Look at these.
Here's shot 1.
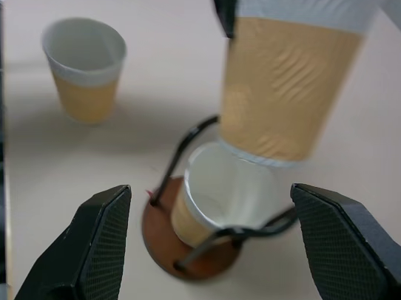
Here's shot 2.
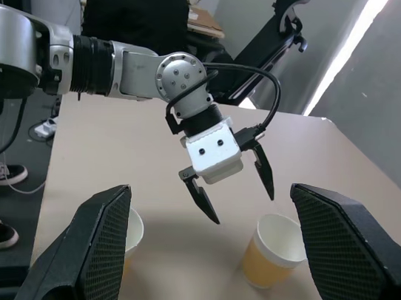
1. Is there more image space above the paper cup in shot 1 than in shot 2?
No.
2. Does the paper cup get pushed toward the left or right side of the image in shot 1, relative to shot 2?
Left.
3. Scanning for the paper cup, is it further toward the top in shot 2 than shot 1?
No.
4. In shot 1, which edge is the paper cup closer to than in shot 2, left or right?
Left.
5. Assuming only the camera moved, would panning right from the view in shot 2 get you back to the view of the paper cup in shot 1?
Yes.
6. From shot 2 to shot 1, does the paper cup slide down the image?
No.
